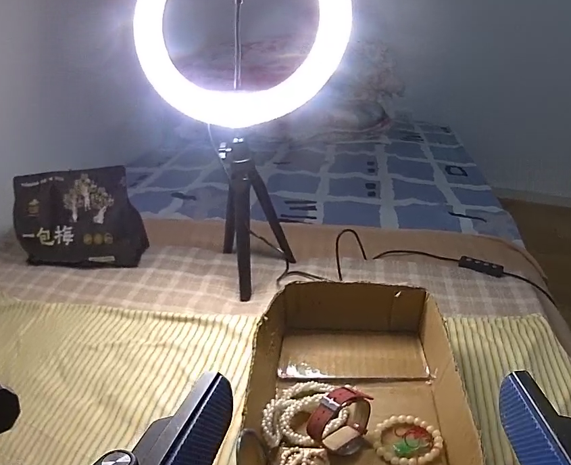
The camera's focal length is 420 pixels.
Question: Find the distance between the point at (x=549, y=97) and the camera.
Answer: About 1467 millimeters from the camera.

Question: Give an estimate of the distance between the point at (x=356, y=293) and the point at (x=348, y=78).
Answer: About 865 millimeters, straight-line.

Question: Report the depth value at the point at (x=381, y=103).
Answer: The point at (x=381, y=103) sits about 1180 millimeters away.

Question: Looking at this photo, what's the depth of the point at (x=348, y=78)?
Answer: 1136 millimeters or so.

